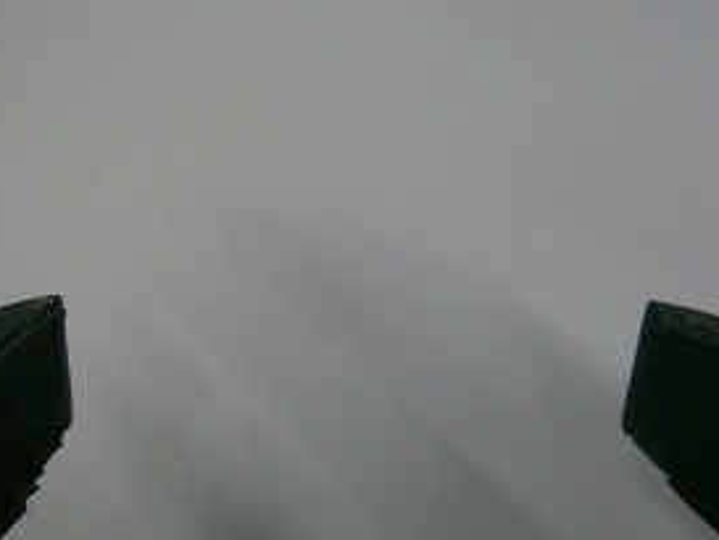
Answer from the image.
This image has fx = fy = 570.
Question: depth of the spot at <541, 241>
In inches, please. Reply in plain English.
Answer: Measured from the camera, the spot at <541, 241> is 6.5 in away.

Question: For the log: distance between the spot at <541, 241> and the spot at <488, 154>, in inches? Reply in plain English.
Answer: Taking depth into account, the spot at <541, 241> and the spot at <488, 154> are 1.4 in apart.

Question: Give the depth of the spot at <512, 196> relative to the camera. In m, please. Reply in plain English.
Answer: From where the picture was taken, the spot at <512, 196> is about 0.175 m away.

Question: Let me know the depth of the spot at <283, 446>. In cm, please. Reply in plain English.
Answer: The depth of the spot at <283, 446> is 12.6 cm.

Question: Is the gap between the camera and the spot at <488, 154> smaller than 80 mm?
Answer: Nope

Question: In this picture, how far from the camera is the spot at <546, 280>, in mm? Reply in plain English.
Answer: The spot at <546, 280> sits 157 mm from the camera.

